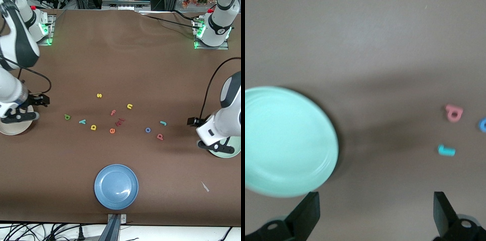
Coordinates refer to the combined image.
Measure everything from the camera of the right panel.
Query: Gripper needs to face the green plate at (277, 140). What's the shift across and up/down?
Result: left 0.185 m, up 0.015 m
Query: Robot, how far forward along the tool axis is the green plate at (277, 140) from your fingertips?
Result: about 0.175 m
